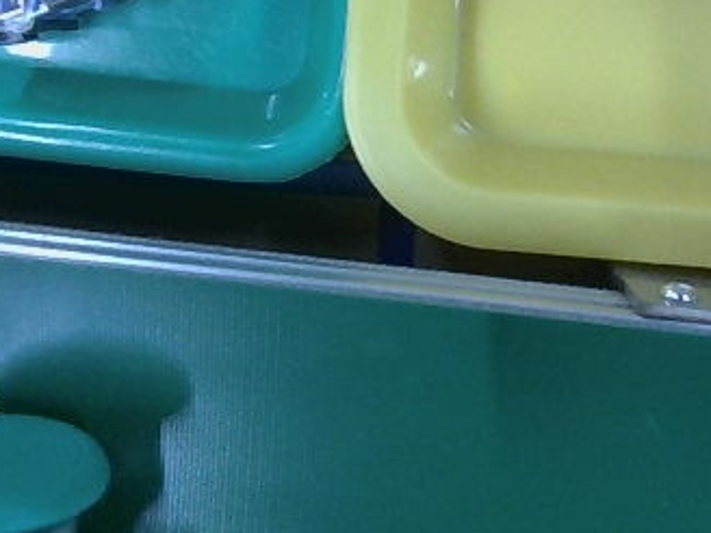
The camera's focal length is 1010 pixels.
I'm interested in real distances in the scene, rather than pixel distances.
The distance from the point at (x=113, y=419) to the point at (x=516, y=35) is 132 mm.
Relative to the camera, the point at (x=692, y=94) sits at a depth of 248 mm.
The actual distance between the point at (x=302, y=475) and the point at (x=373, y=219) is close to 80 mm.
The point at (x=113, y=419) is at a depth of 215 mm.
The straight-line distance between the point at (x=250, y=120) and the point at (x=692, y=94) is 112 mm.
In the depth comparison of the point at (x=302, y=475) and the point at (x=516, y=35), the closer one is the point at (x=302, y=475).
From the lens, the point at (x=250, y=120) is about 252 mm away.
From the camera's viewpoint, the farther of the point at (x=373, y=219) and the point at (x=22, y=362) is the point at (x=373, y=219).
